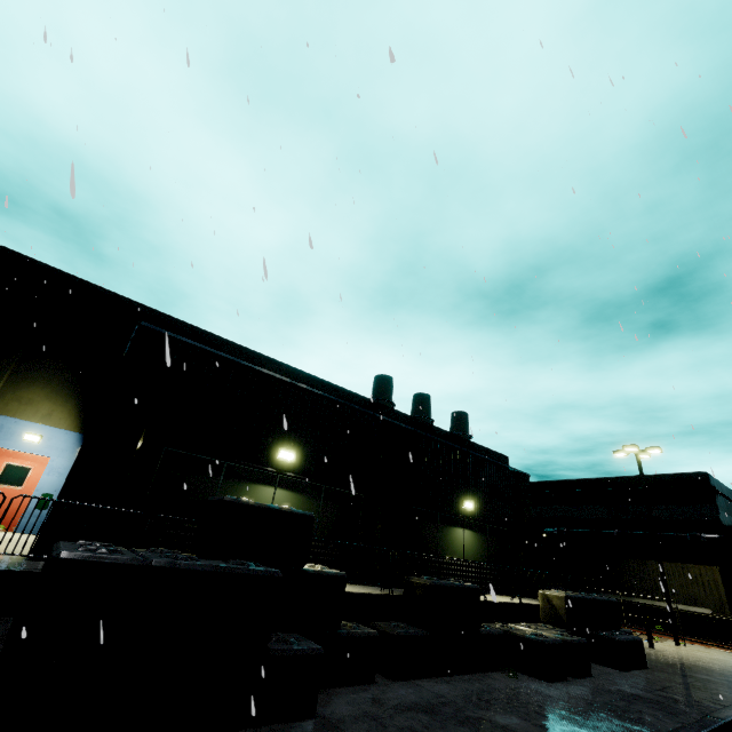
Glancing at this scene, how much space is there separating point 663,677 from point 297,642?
1234cm

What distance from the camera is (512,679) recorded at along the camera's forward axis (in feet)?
28.5

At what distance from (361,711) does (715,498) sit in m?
34.8

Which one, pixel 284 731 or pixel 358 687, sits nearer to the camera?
pixel 284 731

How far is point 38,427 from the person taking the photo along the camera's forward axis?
1323cm

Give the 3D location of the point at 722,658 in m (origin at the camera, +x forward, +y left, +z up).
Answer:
(16.33, -15.89, -13.04)

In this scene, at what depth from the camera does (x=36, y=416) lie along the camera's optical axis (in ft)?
43.5

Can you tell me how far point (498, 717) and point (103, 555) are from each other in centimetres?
692

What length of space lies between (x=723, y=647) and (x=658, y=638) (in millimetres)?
2668

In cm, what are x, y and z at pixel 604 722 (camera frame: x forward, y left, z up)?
(680, -443, -662)

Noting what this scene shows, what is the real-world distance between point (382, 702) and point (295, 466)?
18.2 feet

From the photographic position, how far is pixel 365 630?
747 centimetres

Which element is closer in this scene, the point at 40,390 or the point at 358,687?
the point at 358,687

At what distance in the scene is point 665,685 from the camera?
10.1m

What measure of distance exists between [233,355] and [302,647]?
562 inches

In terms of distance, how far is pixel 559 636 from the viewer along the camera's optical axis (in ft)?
33.4

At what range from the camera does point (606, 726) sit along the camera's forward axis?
660 centimetres

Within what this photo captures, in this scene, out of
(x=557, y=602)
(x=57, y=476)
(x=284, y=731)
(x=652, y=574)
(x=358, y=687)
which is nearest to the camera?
(x=284, y=731)

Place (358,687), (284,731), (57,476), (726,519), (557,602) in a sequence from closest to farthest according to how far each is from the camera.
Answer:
(284,731) < (358,687) < (557,602) < (57,476) < (726,519)

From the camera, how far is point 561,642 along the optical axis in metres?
9.64

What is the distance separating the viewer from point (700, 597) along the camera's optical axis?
22812 millimetres

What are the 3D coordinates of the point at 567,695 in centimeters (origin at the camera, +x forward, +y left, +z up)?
(804, -443, -725)

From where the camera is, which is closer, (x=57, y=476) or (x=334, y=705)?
(x=334, y=705)
